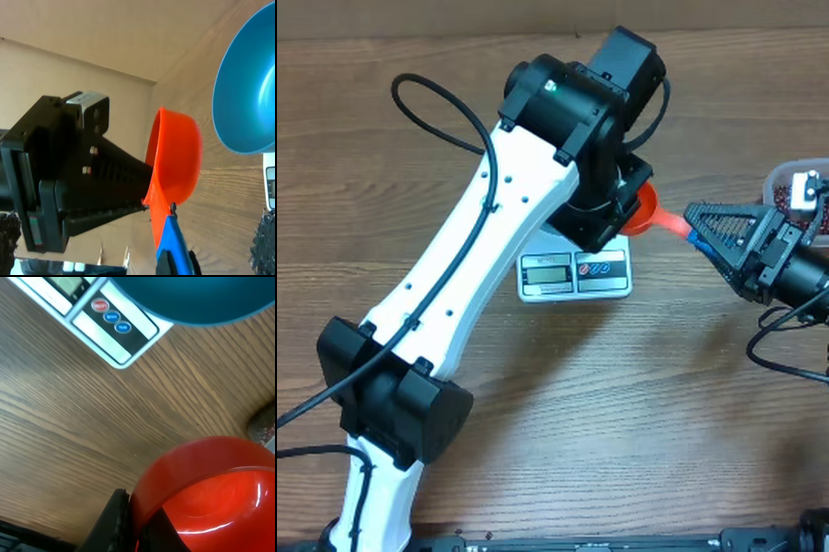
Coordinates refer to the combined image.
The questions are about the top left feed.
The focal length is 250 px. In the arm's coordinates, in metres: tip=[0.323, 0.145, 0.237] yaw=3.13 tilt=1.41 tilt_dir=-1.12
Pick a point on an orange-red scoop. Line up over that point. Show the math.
Orange-red scoop: at (176, 153)
Going straight down, the gripper lands at: (159, 229)
Gap right in the image ≈ -0.012 m (measured parallel to the ground, though from here the point appears right of the landing spot)
Gap up in the image ≈ 0.047 m
Image right, in the arm's axes = (cos(yaw), sin(yaw)) = (cos(3.13), sin(3.13)) = (-1.000, 0.012)
Image up, in the arm's axes = (-sin(yaw), cos(yaw)) = (-0.012, -1.000)
Move = gap right · image right + gap up · image up = -0.012 · (-1.000, 0.012) + 0.047 · (-0.012, -1.000) = (0.011, -0.047) m
Target = tip + move = (0.323, 0.145) + (0.011, -0.047) = (0.334, 0.098) m
Length of the move = √(0.011² + (-0.047)²) = 0.048 m
Lined up already (within 0.02 m)? 0.048 ≥ 0.02, so no
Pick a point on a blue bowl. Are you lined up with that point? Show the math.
Blue bowl: at (273, 76)
Going straight down, the gripper lands at: (159, 229)
Gap right in the image ≈ -0.050 m (measured parallel to the ground, though from here the point appears right of the landing spot)
Gap up in the image ≈ 0.232 m
Image right, in the arm's axes = (cos(yaw), sin(yaw)) = (cos(3.13), sin(3.13)) = (-1.000, 0.012)
Image up, in the arm's axes = (-sin(yaw), cos(yaw)) = (-0.012, -1.000)
Move = gap right · image right + gap up · image up = -0.050 · (-1.000, 0.012) + 0.232 · (-0.012, -1.000) = (0.047, -0.233) m
Target = tip + move = (0.323, 0.145) + (0.047, -0.233) = (0.370, -0.088) m
Length of the move = √(0.047² + (-0.233)²) = 0.238 m
Lined up (within 0.02 m)? 0.238 ≥ 0.02, so no
